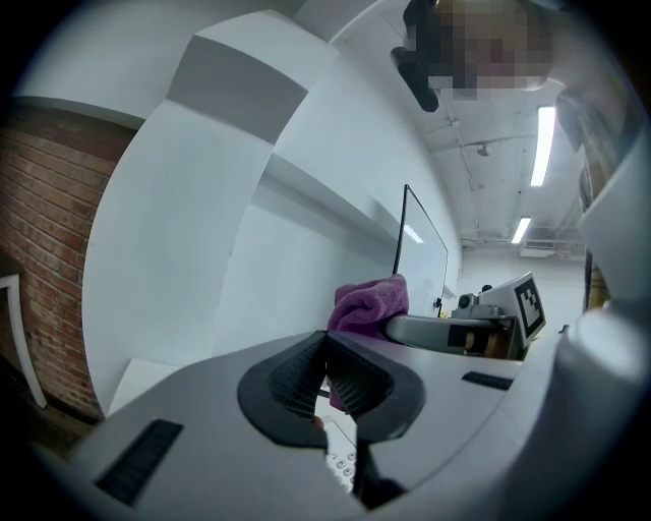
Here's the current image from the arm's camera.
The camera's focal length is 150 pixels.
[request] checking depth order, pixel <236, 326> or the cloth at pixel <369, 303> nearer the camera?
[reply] cloth at pixel <369, 303>
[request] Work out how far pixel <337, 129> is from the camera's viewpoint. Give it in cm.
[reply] 62.6
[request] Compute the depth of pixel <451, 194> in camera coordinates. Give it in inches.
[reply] 89.1
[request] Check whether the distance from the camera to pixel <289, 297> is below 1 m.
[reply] yes
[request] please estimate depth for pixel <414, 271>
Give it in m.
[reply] 0.838
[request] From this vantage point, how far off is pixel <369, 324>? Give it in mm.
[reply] 130
